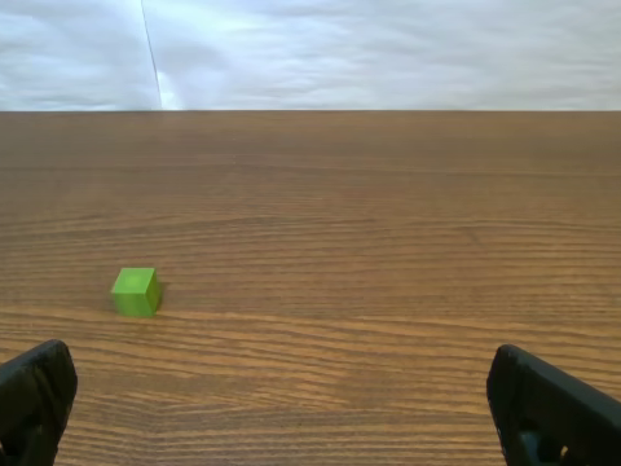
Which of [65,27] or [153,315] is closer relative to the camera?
[153,315]

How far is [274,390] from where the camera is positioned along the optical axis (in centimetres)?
26.9

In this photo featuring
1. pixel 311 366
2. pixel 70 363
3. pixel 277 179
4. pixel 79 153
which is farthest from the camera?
pixel 79 153

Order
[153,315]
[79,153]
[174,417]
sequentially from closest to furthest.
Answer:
[174,417] → [153,315] → [79,153]

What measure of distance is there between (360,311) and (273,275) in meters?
0.079

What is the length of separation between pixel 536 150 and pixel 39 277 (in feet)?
1.829

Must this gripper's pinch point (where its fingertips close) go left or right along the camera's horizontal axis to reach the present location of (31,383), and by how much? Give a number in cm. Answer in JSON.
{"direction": "left", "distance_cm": 4.7}

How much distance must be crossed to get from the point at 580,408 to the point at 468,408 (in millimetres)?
211

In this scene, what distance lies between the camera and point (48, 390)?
0.084m

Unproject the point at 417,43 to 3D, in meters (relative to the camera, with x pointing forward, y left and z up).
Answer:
(0.576, -0.141, 0.252)

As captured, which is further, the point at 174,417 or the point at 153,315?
the point at 153,315

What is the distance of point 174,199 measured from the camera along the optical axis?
0.444 metres

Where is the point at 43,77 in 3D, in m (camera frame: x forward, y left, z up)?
(0.600, 0.397, 0.232)

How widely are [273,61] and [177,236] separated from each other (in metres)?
0.317

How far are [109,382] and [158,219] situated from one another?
0.188 m

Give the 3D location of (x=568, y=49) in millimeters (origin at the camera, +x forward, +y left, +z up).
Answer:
(585, -339, 242)

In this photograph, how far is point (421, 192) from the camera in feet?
1.509

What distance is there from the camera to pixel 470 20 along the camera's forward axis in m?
0.559

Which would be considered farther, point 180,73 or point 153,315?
point 180,73

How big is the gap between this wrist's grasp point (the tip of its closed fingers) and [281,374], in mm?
191

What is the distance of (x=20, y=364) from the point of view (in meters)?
0.079

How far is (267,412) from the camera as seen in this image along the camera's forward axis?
0.257m

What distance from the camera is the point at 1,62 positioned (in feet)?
1.925

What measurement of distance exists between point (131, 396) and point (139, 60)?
49.4 cm

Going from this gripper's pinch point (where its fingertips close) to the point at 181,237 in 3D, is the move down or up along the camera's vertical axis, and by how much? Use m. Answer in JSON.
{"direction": "up", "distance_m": 0.027}

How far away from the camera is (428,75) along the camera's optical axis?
1.983ft

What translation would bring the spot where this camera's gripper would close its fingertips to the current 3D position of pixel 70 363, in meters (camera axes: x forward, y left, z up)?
(-0.005, 0.049, 0.001)
